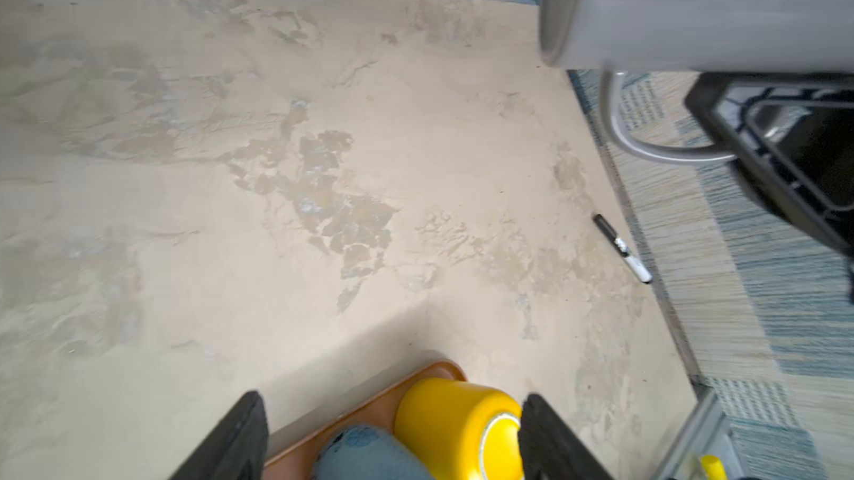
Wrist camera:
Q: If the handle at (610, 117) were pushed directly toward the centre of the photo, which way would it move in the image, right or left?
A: left
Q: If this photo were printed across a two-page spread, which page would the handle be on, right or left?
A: right
